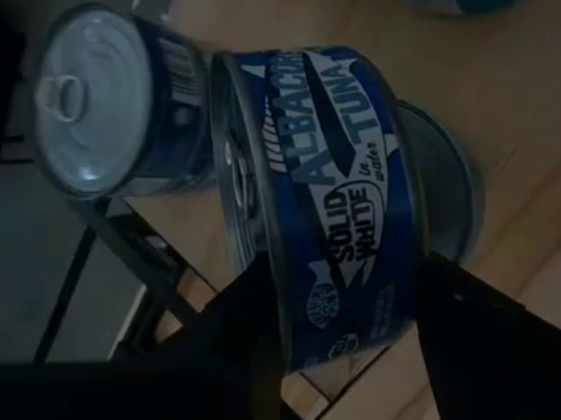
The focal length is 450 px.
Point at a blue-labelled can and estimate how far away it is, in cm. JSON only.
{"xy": [318, 179], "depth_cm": 8.6}
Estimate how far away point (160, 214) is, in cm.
26.0
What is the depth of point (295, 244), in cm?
8.4
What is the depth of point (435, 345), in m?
0.089
